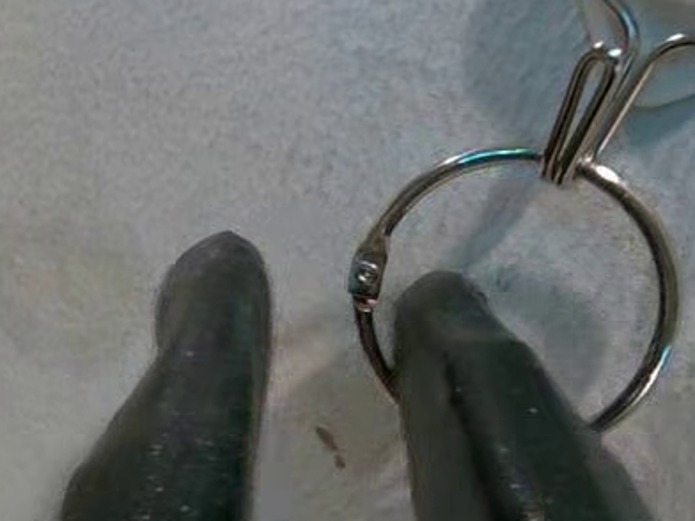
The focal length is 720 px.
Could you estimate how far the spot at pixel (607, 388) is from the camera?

101 millimeters.

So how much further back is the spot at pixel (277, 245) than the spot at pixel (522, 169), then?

31 millimeters.

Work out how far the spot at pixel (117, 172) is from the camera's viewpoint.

166 millimeters.

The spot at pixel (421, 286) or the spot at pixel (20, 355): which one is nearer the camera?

The spot at pixel (421, 286).

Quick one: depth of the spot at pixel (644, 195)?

96 millimeters.

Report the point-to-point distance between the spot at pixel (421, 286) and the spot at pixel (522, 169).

23 millimeters.

